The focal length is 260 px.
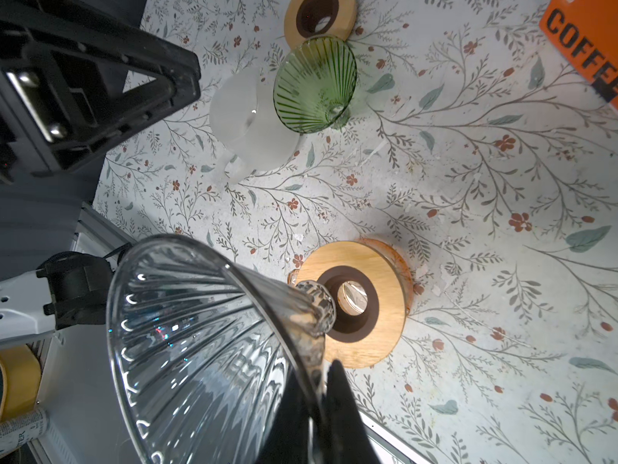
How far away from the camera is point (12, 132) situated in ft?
0.397

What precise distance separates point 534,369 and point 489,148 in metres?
0.203

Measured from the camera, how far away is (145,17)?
0.539m

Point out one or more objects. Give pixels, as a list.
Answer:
- clear ribbed glass dripper [202, 341]

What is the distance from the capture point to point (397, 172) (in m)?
0.301

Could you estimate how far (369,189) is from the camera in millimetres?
315

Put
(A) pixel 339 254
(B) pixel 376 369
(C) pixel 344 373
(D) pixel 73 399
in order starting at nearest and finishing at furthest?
(C) pixel 344 373, (A) pixel 339 254, (B) pixel 376 369, (D) pixel 73 399

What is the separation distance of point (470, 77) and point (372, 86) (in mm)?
108

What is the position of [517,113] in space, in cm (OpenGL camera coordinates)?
(21.0, 11.1, -24.9)

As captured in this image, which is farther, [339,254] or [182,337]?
[339,254]

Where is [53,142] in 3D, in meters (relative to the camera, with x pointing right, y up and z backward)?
(-0.120, 0.040, -0.127)

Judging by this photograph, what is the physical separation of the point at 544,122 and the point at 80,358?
0.873 meters

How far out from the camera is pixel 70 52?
0.115 meters

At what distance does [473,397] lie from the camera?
25.9cm

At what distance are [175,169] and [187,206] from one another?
0.236ft

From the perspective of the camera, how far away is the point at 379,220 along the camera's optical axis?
0.309 m

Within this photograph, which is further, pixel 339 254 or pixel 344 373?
pixel 339 254

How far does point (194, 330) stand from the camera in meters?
0.129
